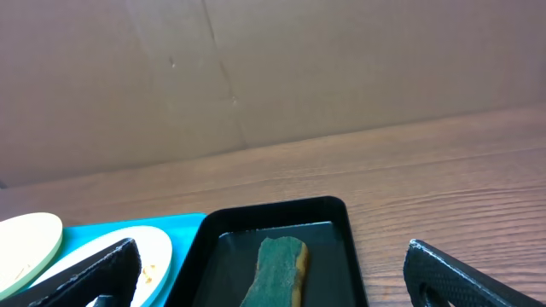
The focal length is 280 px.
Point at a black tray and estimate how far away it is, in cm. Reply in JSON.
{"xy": [215, 278], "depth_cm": 32.0}
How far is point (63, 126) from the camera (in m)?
0.679
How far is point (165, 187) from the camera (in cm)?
57.0
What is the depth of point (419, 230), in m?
0.324
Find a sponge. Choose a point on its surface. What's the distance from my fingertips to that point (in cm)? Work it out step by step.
Where the fingertips would meet: at (269, 253), depth ≈ 9.5 cm
Sponge: at (283, 252), depth ≈ 30.0 cm
Forward = object depth - fingertip depth = 30.0 - 9.5 = 20.5 cm
Right of the fingertips ≈ 1.4 cm
Down from the fingertips ≈ 7.4 cm
Straight-line distance = √(forward² + right² + down²) = √(20.5² + 1.4² + 7.4²) = 21.8 cm
